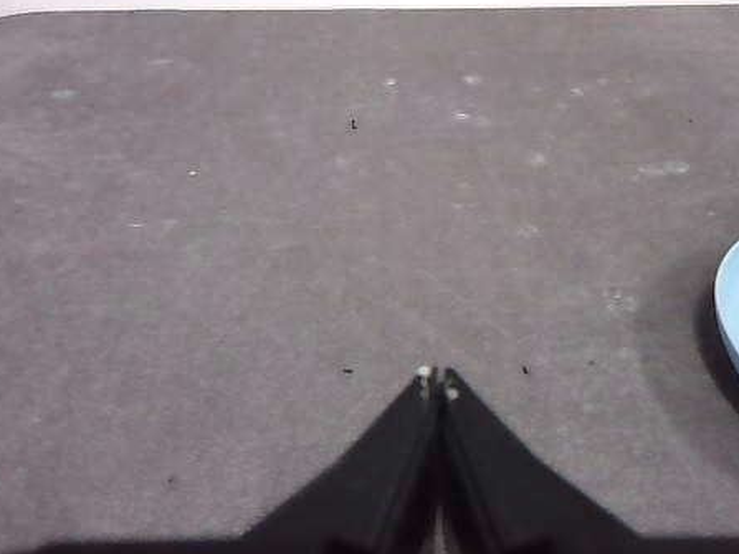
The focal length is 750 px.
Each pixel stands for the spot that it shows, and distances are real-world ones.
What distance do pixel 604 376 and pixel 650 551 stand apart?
10.30 inches

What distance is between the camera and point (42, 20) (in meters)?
0.715

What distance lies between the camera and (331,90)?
0.567m

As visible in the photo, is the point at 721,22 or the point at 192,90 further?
the point at 721,22

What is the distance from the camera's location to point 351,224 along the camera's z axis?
40.8 centimetres

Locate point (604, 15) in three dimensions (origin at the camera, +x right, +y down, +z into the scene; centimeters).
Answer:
(23.0, -25.7, 71.1)

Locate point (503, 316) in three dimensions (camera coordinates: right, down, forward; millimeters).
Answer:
(61, 18, 339)

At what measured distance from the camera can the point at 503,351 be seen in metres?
0.320

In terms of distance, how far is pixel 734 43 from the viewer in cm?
64.0

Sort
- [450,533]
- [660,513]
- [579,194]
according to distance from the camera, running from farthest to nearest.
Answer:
1. [579,194]
2. [660,513]
3. [450,533]

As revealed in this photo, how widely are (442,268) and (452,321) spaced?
4.2 centimetres

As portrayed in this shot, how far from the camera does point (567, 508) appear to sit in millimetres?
84

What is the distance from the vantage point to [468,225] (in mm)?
403

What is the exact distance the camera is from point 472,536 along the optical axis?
0.092 m

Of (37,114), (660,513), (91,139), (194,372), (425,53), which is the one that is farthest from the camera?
(425,53)

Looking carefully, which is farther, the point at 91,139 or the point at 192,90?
the point at 192,90

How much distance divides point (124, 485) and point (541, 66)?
1.535 ft

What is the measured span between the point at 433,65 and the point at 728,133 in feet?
0.780

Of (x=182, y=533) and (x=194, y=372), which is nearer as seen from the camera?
(x=182, y=533)

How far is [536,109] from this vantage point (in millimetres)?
532

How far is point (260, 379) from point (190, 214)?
14.2 centimetres

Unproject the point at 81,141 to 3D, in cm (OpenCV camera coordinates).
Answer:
(-18.4, -8.8, 49.9)

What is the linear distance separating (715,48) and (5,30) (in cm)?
62.7
